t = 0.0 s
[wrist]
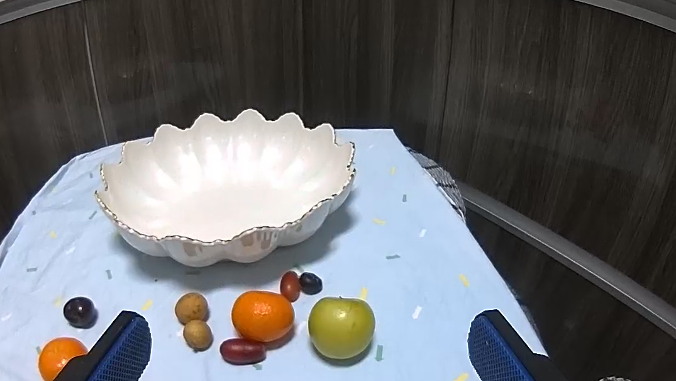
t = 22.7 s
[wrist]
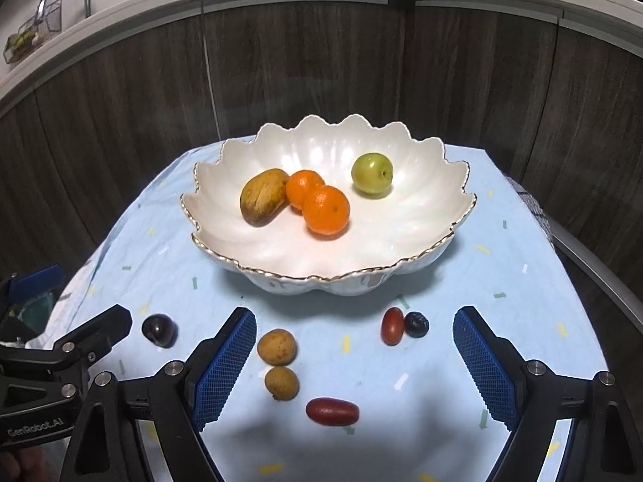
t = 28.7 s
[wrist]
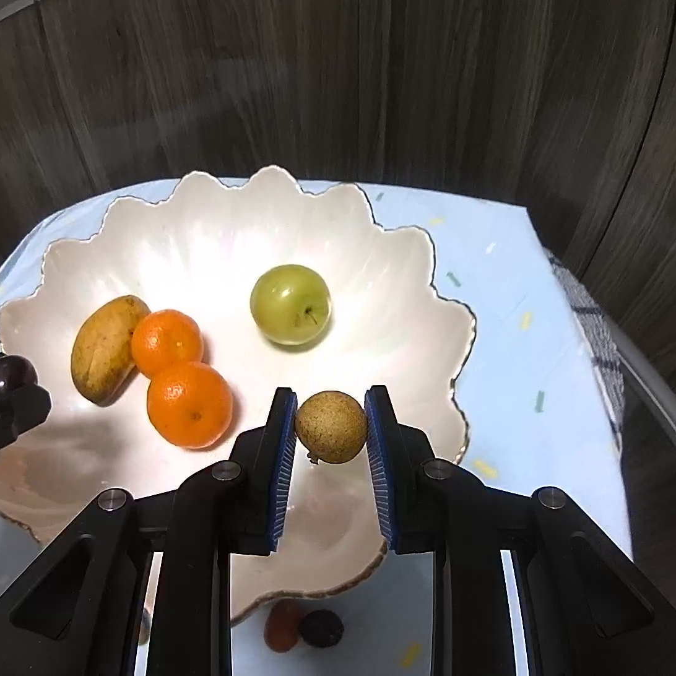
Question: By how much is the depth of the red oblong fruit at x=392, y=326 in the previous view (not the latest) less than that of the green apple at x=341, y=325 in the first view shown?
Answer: 5.6 cm

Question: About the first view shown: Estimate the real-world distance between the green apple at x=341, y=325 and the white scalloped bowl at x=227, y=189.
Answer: 27.3 cm

